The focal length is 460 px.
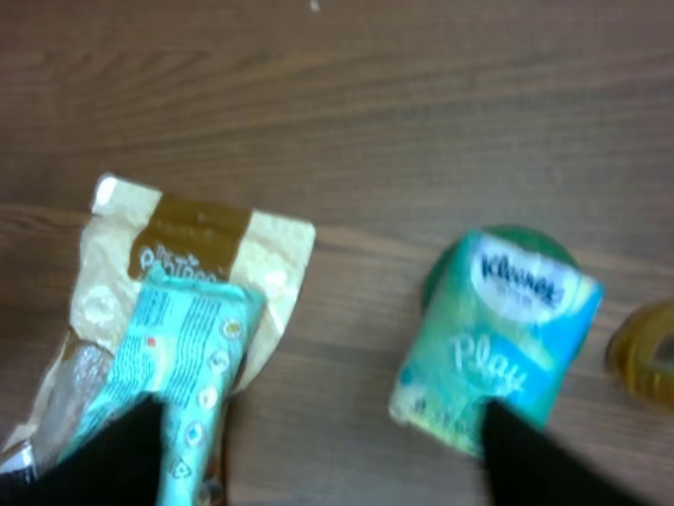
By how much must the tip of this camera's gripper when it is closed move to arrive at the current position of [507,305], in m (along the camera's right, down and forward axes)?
(0.061, -0.016, 0.066)

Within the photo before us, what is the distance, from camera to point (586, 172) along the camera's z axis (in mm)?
266

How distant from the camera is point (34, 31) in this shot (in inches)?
14.12

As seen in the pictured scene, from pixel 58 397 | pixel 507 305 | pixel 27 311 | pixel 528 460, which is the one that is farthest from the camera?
pixel 27 311

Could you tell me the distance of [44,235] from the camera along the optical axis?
1.080 ft

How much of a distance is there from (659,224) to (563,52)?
11.8 centimetres

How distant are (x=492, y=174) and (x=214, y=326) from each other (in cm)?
18.7

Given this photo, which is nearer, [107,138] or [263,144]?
[263,144]

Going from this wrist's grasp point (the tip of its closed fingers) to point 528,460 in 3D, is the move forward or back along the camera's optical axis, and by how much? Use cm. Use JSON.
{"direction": "back", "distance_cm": 2.8}

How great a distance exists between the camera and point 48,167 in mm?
337

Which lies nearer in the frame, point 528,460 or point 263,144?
point 528,460

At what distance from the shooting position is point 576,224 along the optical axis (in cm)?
26.3

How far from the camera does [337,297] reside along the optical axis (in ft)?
0.929

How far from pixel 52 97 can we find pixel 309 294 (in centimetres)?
25.5

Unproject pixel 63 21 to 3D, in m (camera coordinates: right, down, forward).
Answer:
(-0.216, -0.183, 0.355)

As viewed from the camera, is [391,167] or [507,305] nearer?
[507,305]

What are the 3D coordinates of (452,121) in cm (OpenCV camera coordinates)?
(7.3, -8.2, 28.6)

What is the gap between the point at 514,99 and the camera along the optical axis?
0.920 ft

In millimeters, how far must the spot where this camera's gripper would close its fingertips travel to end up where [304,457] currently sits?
200

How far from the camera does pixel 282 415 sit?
27.9 centimetres

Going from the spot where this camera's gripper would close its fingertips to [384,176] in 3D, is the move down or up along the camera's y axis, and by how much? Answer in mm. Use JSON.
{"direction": "up", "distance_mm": 83}

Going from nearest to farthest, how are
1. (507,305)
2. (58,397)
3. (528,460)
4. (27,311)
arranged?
(528,460), (507,305), (58,397), (27,311)

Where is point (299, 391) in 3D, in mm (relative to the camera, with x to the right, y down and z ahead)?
(-23, 85, 279)

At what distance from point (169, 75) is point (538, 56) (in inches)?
9.93

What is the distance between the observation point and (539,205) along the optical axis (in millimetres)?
269

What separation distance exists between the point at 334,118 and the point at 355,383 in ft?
0.555

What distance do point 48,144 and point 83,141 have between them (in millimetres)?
31
